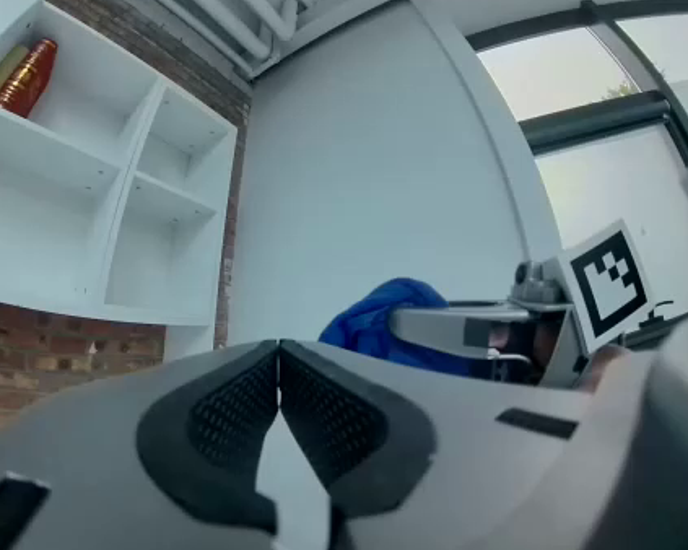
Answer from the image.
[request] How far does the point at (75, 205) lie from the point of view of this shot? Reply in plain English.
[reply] Relative to the camera, the point at (75, 205) sits at a depth of 39.1 cm.
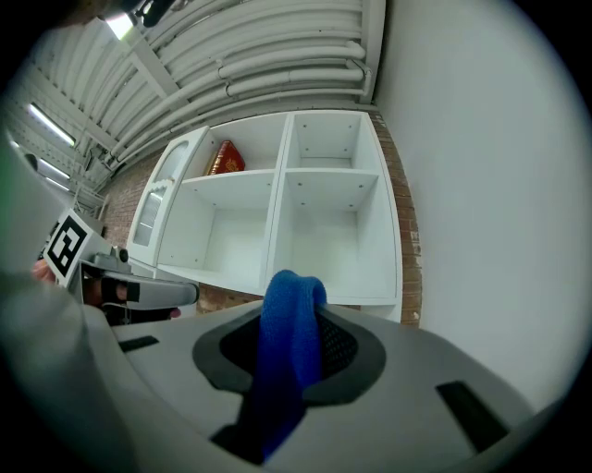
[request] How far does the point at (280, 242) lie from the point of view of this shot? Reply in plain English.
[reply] Relative to the camera, the point at (280, 242) sits at a depth of 35.8 cm.
